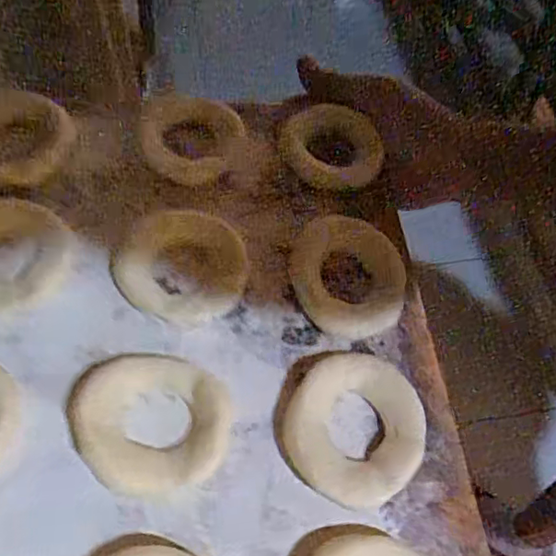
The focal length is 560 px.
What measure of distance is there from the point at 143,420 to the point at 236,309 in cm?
6.8

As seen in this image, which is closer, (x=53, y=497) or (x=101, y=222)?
(x=53, y=497)

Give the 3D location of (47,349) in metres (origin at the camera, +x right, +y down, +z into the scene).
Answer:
(-0.104, 0.032, 0.252)

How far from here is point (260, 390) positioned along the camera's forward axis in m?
0.261

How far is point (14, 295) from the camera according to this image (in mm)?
260

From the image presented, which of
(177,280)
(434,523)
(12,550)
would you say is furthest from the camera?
(177,280)

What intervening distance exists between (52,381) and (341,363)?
0.131 m

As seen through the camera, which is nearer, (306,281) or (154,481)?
(154,481)

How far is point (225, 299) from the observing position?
0.278 m

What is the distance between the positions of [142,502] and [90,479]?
2.3 cm

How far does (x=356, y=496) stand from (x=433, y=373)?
78 millimetres

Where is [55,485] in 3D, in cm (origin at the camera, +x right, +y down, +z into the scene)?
(-9.1, 8.5, 22.9)

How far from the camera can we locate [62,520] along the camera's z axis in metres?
0.223

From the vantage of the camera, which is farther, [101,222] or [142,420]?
[101,222]

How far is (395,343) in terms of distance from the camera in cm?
28.0

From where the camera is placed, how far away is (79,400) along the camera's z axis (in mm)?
243

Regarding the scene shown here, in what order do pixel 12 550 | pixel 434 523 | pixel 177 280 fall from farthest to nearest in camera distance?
pixel 177 280 > pixel 434 523 > pixel 12 550

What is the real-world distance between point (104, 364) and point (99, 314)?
0.081ft

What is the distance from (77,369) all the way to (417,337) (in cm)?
16.4

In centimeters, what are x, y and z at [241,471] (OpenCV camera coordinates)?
(-1.6, 8.4, 24.1)

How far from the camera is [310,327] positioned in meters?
0.277

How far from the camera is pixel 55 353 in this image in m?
0.252

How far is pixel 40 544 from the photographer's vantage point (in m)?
0.218
